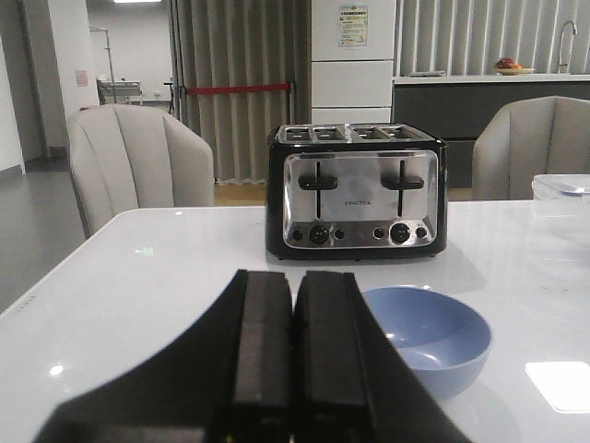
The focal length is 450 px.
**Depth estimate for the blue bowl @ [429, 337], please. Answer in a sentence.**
Measured from the camera, the blue bowl @ [429, 337] is 44.6 cm away.

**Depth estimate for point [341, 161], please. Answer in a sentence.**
Measured from the camera, point [341, 161] is 61.9 cm away.

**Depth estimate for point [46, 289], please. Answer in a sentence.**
Measured from the camera, point [46, 289] is 60.1 cm away.

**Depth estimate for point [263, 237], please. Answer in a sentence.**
Measured from the camera, point [263, 237] is 76.1 cm away.

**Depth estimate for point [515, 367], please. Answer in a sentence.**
Measured from the camera, point [515, 367] is 42.9 cm away.

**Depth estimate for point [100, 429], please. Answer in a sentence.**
Measured from the camera, point [100, 429] is 5.7 cm away.

